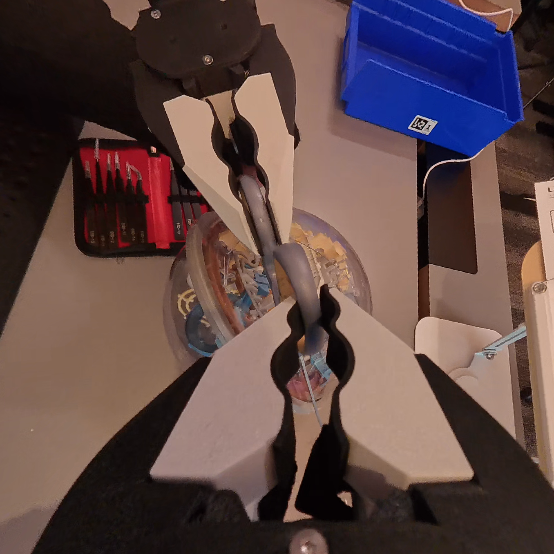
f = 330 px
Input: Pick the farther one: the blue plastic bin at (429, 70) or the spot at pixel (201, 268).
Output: blue plastic bin at (429, 70)
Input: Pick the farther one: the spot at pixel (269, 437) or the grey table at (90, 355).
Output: grey table at (90, 355)
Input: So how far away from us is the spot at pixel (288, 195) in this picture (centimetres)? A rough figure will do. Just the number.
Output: 20
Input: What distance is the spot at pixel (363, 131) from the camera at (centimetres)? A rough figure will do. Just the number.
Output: 60
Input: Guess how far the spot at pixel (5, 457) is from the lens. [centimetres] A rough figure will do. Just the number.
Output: 33
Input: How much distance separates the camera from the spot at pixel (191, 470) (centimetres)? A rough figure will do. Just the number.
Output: 6
